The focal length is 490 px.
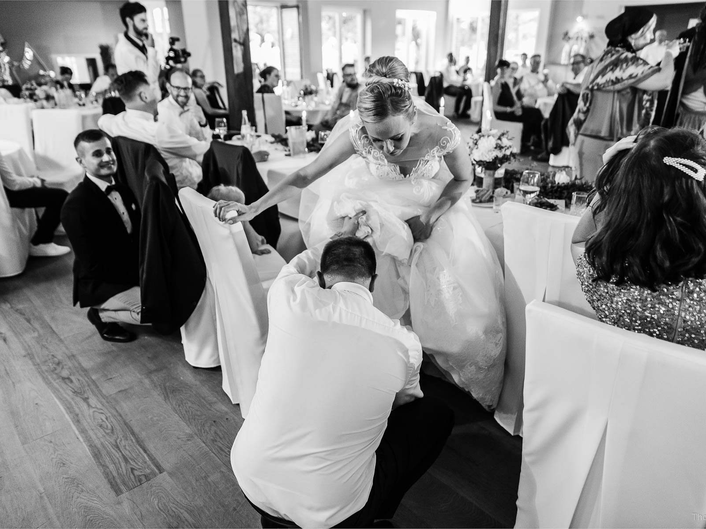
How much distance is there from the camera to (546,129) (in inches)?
246

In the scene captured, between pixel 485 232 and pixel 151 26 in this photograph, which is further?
pixel 151 26

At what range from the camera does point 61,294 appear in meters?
3.15

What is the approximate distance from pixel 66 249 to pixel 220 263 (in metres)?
2.72

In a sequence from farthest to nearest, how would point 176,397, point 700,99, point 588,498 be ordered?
point 700,99
point 176,397
point 588,498

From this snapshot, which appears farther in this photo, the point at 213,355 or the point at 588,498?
the point at 213,355

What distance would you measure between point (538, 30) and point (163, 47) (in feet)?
21.2

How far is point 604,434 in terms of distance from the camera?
1.05 metres

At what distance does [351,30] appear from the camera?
753 cm

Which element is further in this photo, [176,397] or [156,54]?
[156,54]

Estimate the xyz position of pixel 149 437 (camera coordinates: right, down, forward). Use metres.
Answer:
(-0.79, 0.67, 1.90)

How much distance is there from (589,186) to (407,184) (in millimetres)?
842

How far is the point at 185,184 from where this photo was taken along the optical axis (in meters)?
3.51

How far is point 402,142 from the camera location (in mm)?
1653

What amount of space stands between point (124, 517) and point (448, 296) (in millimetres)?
1281

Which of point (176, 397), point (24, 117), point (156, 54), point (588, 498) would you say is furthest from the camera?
point (156, 54)

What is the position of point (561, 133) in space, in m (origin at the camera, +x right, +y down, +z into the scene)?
(2.48, -1.56, 5.74)

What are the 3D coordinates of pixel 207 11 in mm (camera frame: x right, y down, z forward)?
(-1308, -2275, 4417)

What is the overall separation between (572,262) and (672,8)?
31.0ft

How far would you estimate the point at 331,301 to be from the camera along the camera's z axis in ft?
3.36

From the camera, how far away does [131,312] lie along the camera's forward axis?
2446mm

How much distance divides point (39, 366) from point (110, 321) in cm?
37

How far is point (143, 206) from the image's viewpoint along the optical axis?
80.8 inches
